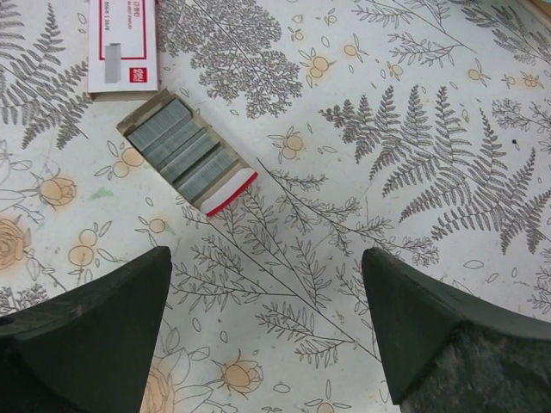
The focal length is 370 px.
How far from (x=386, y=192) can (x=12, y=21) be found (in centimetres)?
25.1

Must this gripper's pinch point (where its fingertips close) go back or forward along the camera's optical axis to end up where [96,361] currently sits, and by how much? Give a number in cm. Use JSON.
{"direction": "back", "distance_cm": 6.3}

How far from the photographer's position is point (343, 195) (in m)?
0.222

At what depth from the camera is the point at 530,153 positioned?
9.75 inches

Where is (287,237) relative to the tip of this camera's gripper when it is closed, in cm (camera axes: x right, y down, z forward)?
(1.1, -0.2, 6.2)

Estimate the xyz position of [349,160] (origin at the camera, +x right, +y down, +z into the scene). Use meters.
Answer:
(0.045, -0.028, 0.228)

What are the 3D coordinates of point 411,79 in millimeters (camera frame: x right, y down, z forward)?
(91, -85, 250)

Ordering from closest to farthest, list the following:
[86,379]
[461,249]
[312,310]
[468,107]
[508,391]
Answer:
1. [508,391]
2. [86,379]
3. [312,310]
4. [461,249]
5. [468,107]

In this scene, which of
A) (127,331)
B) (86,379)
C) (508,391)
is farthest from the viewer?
(127,331)

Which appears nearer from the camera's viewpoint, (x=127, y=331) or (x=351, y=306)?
(x=127, y=331)

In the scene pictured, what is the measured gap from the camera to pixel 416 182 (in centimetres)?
23.1

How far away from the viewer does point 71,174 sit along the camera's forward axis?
0.668 ft

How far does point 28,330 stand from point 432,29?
292 mm

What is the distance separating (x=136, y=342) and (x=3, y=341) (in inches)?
2.26

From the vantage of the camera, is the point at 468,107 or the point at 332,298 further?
the point at 468,107

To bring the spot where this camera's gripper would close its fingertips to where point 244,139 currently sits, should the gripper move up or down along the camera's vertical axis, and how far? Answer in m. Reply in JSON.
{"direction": "up", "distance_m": 0.060}

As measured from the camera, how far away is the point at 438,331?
8.4 cm

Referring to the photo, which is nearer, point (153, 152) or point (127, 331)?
point (127, 331)

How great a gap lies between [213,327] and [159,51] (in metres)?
0.169

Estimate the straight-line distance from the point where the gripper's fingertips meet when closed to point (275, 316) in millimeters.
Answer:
63

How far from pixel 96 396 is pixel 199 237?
0.400ft

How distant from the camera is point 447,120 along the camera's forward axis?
0.246m

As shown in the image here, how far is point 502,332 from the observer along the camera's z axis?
0.214 feet

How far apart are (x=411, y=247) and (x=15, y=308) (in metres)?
0.216

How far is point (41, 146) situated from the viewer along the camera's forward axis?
0.205 metres

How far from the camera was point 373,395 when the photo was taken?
195 millimetres

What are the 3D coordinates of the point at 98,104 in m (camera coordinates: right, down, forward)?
(-0.104, -0.060, 0.216)
